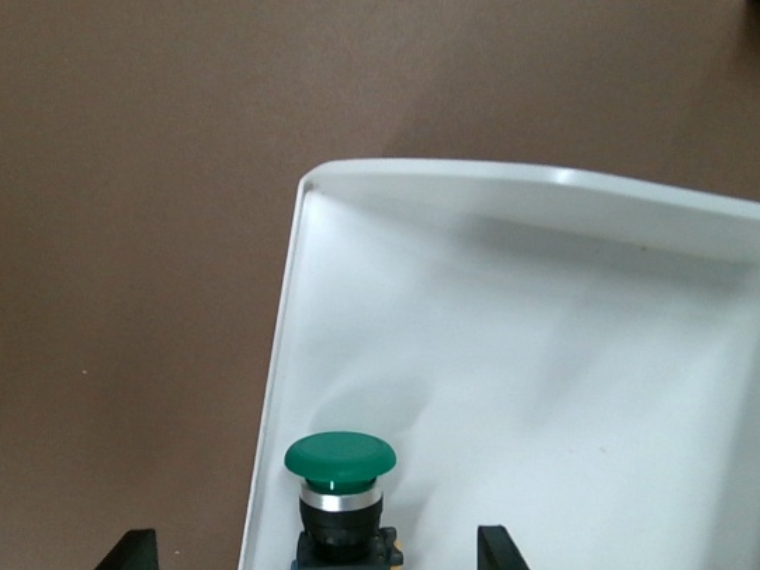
How far is the green-capped button displaced vertically from the end effector's aim, in the end effector frame (mm)?
Up by 18mm.

What is the remaining forward travel for the fingers to reach the green-capped button (mm)?
15mm.

Find the left/right offset of the green-capped button relative to the tips of the gripper. In mm, please.
Right by 6mm.

